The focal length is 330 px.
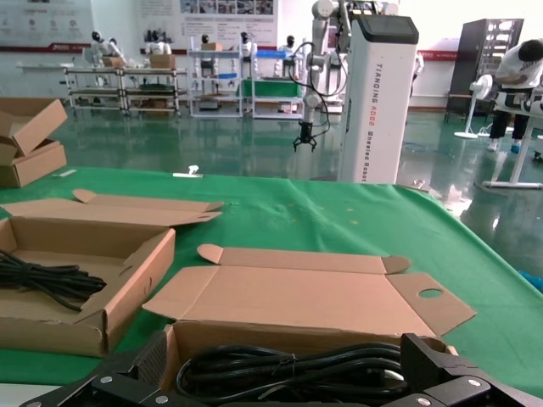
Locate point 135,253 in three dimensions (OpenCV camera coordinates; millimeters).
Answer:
(-178, 62, 428)

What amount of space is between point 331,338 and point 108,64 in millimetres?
7069

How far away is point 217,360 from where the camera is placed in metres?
0.265

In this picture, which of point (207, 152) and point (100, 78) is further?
point (100, 78)

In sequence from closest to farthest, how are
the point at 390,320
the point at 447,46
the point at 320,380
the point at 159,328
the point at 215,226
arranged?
the point at 320,380 → the point at 390,320 → the point at 159,328 → the point at 215,226 → the point at 447,46

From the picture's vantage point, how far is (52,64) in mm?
6215

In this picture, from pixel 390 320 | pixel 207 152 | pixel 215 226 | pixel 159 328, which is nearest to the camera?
pixel 390 320

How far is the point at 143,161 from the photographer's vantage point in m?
3.378

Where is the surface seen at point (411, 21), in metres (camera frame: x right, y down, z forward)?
(0.623, -0.823, 1.476)

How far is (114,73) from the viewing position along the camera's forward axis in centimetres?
587.8

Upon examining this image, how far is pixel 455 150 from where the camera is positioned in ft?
12.508

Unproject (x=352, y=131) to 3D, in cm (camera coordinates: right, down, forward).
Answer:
(39.0, -35.9, 163.2)

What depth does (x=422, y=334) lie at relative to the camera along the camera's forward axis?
28.6cm

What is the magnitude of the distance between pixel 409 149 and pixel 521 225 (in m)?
1.858

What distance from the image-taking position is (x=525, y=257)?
1.753 m

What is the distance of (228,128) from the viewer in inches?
198.94

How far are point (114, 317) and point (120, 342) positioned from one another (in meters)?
0.039

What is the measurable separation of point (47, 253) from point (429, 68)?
633.9 centimetres

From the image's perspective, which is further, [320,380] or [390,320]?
[390,320]

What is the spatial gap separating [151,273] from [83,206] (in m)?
0.300

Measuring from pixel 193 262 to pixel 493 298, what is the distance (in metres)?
0.391

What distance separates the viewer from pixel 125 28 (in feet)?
20.220
